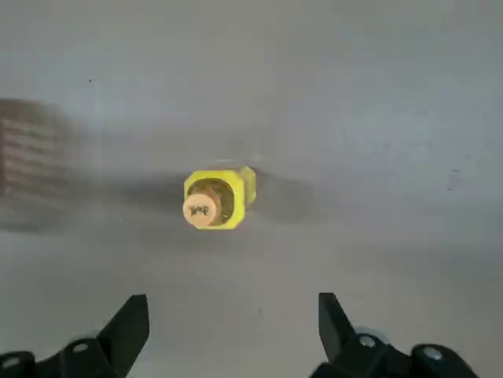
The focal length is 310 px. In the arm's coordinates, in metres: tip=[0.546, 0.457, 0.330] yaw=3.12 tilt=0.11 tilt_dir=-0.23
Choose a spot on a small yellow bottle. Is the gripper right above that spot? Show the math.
Small yellow bottle: at (218, 194)
Going straight down, the gripper lands at: (268, 206)
Gap right in the picture ≈ -0.036 m
Gap up in the picture ≈ 0.038 m
Picture right, in the arm's axes = (cos(yaw), sin(yaw)) = (cos(3.12), sin(3.12)) = (-1.000, 0.022)
Picture up, in the arm's axes = (-sin(yaw), cos(yaw)) = (-0.022, -1.000)
Move = gap right · picture right + gap up · picture up = -0.036 · (-1.000, 0.022) + 0.038 · (-0.022, -1.000) = (0.035, -0.039) m
Target = tip + move = (0.546, 0.457) + (0.035, -0.039) = (0.581, 0.418) m
Distance to move = √(0.035² + (-0.039)²) = 0.052 m
Lined up (within 0.02 m)? 0.052 ≥ 0.02, so no
